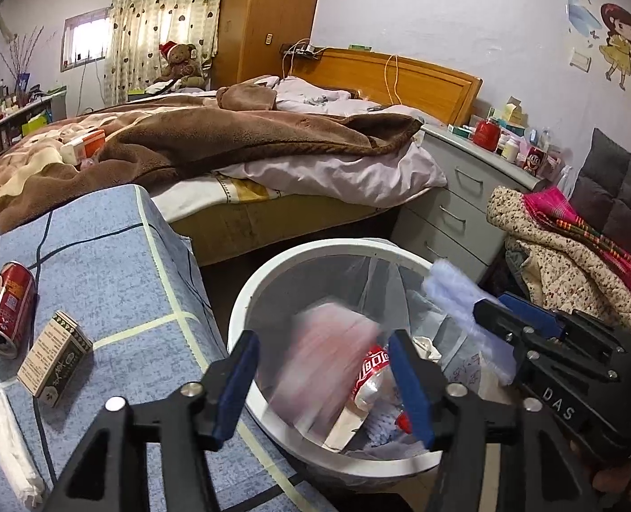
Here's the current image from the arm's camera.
- What's the range from the camera to point [255, 186]?
- 63.5 centimetres
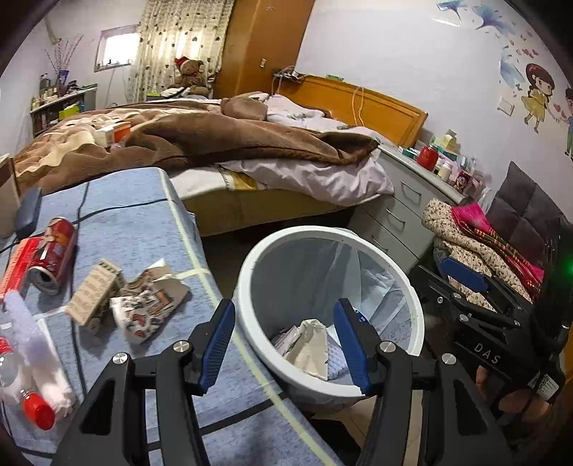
- What's the range from the camera to point [218, 317]?
- 9.8 centimetres
